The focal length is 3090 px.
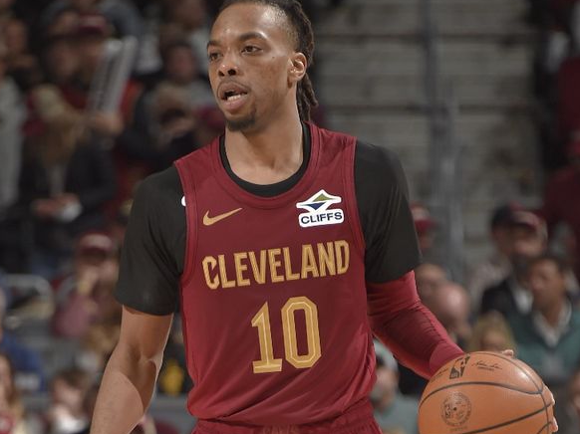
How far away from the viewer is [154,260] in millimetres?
7848

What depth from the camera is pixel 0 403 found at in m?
15.5

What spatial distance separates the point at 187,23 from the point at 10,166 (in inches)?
82.0

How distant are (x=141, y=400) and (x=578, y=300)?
9556 mm

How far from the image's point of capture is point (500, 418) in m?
7.58

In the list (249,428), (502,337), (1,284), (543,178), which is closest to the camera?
(249,428)

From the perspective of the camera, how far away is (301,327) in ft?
25.2

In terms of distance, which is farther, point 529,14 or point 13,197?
point 529,14

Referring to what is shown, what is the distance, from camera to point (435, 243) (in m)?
19.6

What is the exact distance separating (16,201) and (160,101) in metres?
1.14

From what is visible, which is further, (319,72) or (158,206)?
(319,72)

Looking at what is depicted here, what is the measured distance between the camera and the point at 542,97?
23157 mm

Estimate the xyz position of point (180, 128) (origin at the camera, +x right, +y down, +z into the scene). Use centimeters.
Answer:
(-69, -56, 1962)

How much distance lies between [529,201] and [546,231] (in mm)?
2822

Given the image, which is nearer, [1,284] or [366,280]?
[366,280]

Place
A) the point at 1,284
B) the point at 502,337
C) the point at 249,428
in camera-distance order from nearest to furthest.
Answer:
the point at 249,428 < the point at 502,337 < the point at 1,284

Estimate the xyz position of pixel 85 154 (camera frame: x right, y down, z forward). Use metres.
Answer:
(-1.30, -0.40, 19.67)

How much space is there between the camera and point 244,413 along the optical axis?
7727 mm

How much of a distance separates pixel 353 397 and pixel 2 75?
12993 millimetres

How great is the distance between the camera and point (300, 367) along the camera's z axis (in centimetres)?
770

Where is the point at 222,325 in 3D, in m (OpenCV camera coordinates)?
(-0.17, 0.27, 7.74)

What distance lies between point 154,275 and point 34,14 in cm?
1502

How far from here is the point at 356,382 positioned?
785cm
